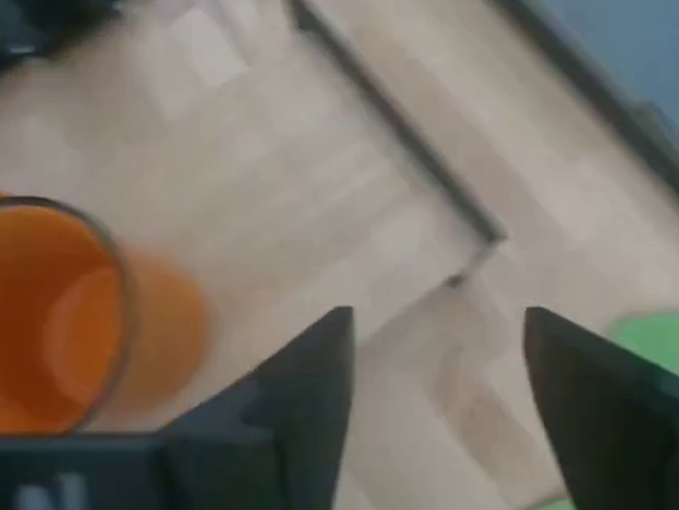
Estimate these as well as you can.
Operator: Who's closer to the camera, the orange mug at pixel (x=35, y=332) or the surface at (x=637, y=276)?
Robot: The orange mug at pixel (x=35, y=332)
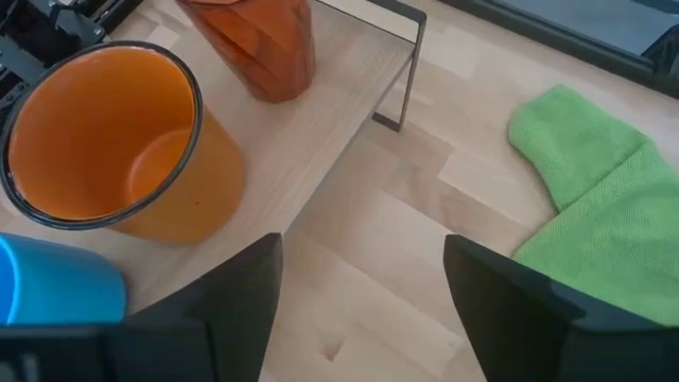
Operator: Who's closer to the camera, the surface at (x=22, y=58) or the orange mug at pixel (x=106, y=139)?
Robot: The orange mug at pixel (x=106, y=139)
